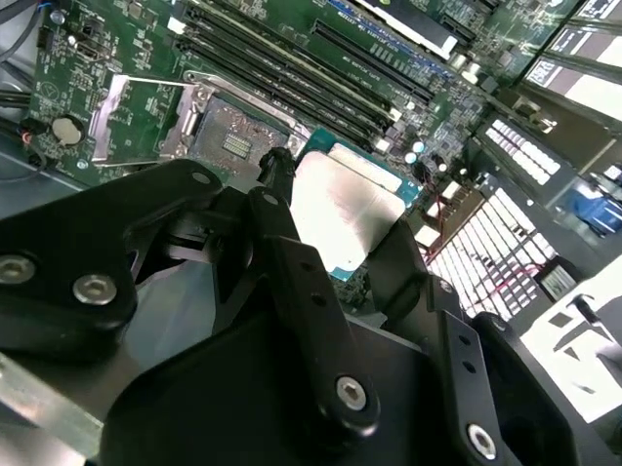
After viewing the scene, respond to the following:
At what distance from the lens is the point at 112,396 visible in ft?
0.189

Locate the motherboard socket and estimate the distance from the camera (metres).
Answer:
(228,135), 0.278 metres

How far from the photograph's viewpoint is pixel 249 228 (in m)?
0.101

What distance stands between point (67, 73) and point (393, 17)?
0.223m

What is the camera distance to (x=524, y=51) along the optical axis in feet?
0.806

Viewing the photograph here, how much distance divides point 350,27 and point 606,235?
0.183 meters

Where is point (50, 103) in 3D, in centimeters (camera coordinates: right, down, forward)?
(-18.8, -9.3, 27.4)

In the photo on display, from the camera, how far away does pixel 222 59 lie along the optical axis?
25.1 cm

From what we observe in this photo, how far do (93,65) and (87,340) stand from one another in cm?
26.6

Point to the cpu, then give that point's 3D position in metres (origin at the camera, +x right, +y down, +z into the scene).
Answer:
[346, 209], at (0.013, -0.009, 0.144)

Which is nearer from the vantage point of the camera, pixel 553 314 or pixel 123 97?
pixel 553 314

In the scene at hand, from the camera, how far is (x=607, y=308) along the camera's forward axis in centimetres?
31.5

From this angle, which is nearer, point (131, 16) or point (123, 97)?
point (131, 16)

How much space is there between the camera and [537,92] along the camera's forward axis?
0.231 metres

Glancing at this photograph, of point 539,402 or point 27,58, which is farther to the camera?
point 27,58

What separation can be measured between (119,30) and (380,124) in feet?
0.596

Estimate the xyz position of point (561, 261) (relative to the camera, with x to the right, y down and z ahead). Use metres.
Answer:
(0.112, 0.013, 0.172)

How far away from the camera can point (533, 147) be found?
8.20 inches

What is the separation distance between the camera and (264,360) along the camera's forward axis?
0.226 feet
